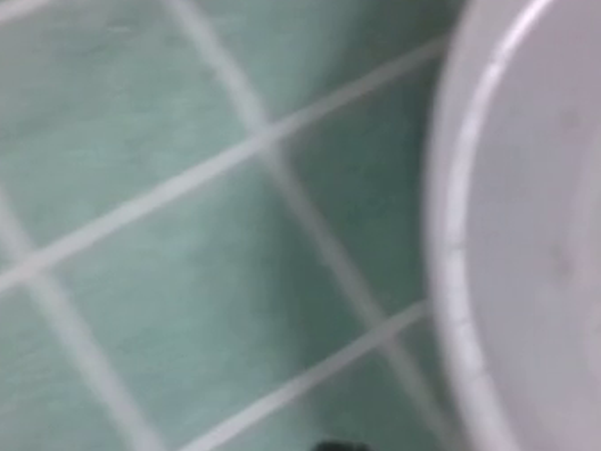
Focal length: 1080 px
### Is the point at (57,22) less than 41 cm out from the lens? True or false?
true

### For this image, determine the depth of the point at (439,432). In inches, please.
Depth: 7.8 in.

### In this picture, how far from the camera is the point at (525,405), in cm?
Around 19.5 cm.

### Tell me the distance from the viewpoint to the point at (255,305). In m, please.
It's roughly 0.194 m from the lens.

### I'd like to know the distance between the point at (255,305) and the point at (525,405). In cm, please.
Estimated: 5.1 cm.

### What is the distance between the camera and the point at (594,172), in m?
Estimated at 0.211 m.

